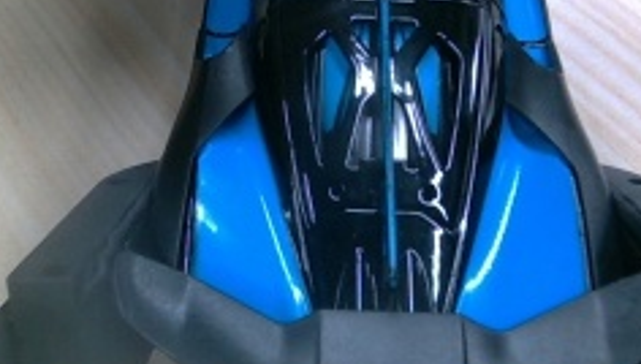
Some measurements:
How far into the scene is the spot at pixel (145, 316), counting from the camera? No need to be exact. 6 cm
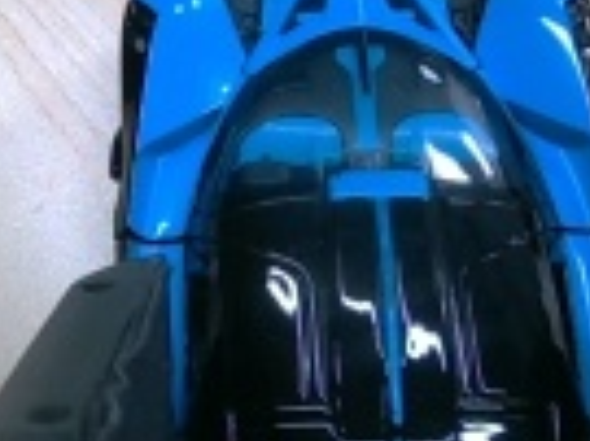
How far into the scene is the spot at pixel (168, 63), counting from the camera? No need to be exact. 12 cm
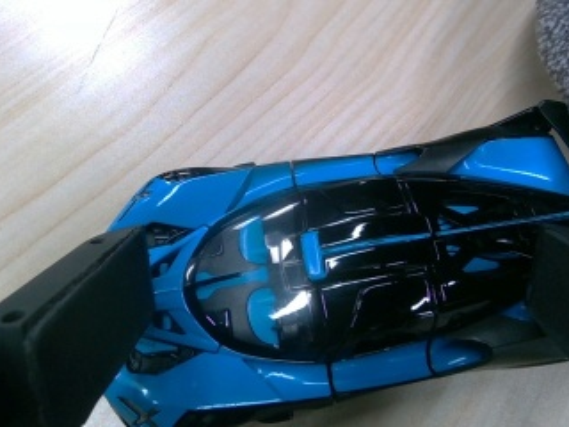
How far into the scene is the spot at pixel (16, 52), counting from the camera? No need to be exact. 16 cm
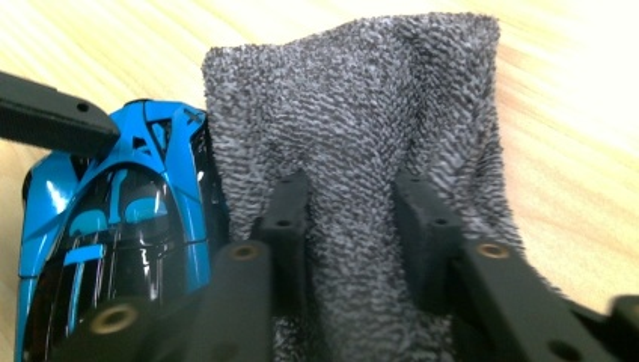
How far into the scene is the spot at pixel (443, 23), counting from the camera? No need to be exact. 9 cm
